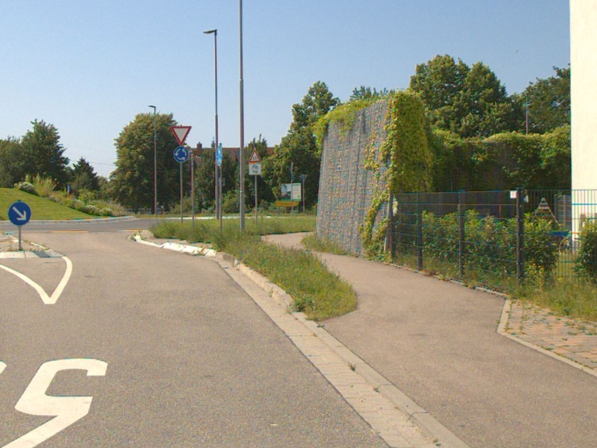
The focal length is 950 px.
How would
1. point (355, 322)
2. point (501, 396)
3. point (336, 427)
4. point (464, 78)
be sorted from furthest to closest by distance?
point (464, 78)
point (355, 322)
point (501, 396)
point (336, 427)

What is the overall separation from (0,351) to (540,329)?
5939 mm

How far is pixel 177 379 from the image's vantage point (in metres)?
8.13

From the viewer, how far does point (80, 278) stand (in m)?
17.3

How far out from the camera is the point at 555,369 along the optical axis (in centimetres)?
880

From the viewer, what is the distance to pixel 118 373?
27.1 feet

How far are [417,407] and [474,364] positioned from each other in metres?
1.93

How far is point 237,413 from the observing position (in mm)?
6919

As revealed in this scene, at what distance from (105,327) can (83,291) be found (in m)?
4.10

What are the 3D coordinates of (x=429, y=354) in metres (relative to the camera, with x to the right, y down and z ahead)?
(1.28, 1.21, 9.42)

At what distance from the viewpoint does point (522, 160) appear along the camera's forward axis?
4217cm

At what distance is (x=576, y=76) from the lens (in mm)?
22385

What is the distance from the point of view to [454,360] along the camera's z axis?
9133mm

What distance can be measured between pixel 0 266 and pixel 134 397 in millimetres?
13789

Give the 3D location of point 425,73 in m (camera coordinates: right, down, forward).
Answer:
(10.14, -11.53, 76.84)

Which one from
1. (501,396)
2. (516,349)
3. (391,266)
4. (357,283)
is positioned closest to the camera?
(501,396)

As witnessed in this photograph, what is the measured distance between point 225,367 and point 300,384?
0.98 m

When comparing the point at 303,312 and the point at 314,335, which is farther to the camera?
the point at 303,312

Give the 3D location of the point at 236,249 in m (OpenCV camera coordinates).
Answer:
(-1.51, 0.60, 23.03)

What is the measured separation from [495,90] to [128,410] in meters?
73.5

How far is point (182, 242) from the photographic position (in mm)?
28807

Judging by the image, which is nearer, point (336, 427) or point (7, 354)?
point (336, 427)

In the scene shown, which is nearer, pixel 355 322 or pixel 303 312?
pixel 355 322
